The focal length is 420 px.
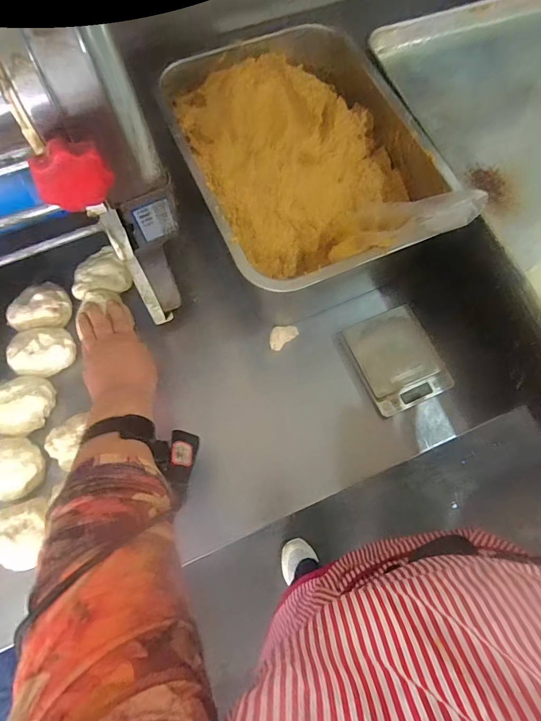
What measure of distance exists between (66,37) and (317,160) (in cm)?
31.9

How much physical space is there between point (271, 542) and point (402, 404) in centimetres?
89.6

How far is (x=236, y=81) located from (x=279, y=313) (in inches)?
11.21

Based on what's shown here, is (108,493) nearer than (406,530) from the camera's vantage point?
Yes

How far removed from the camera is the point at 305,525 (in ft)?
4.14

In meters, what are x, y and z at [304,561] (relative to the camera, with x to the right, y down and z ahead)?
(0.093, 0.555, 1.156)

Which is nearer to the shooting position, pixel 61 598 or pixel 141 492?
pixel 61 598

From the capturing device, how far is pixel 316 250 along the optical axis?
1.622 ft

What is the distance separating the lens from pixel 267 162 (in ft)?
1.58

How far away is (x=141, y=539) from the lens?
0.30 meters

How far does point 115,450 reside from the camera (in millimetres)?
356

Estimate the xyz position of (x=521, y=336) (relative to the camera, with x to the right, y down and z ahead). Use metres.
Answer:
(0.287, -0.028, 0.479)

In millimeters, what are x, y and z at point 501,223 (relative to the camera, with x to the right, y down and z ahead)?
(286, -170, 517)

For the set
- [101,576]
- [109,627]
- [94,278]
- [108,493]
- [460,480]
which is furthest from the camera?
[460,480]

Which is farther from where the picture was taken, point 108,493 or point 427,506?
point 427,506

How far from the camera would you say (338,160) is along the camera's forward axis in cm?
50.6

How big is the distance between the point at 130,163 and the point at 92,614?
0.30 meters

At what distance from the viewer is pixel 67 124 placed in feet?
0.83

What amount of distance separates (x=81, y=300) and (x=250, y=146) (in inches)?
11.33

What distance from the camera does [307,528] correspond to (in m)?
1.26

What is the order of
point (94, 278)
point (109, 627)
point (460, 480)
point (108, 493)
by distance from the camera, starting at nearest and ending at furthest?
point (109, 627)
point (108, 493)
point (94, 278)
point (460, 480)

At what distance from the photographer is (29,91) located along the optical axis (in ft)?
0.77

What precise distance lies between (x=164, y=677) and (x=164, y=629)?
0.03 meters
